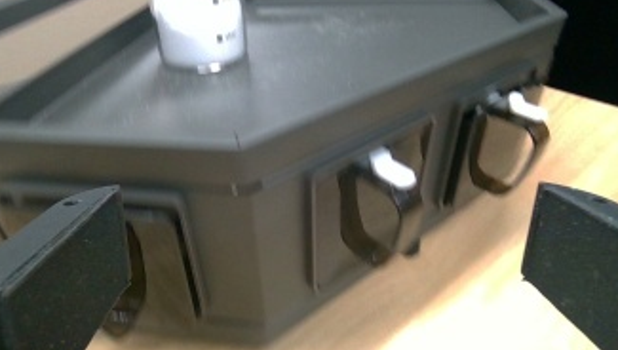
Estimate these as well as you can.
From the viewpoint of this photo, point (124, 115) is 217 millimeters away.
Depth comparison of point (556, 242) and point (202, 0): the farther is point (202, 0).
The distance separating point (556, 242) and point (124, 115) is roughly 204 millimeters.
